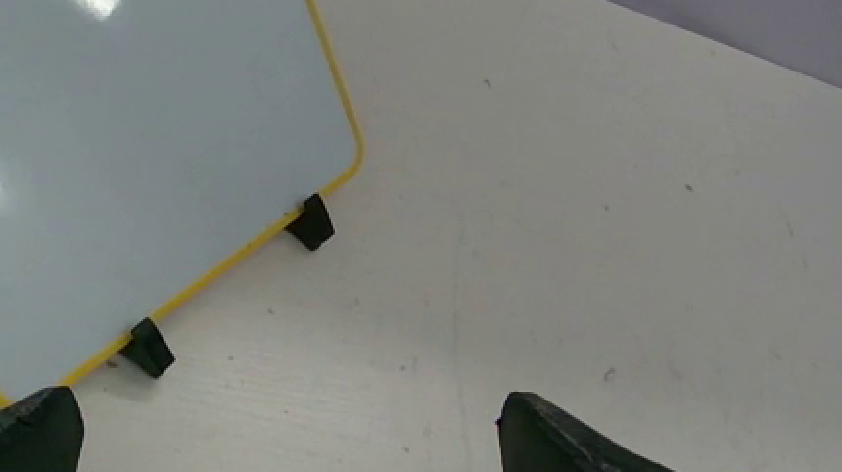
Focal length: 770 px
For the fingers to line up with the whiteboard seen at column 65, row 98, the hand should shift 12 cm left.
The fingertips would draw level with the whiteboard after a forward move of 25 cm.
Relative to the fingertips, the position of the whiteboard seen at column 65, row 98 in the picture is higher.
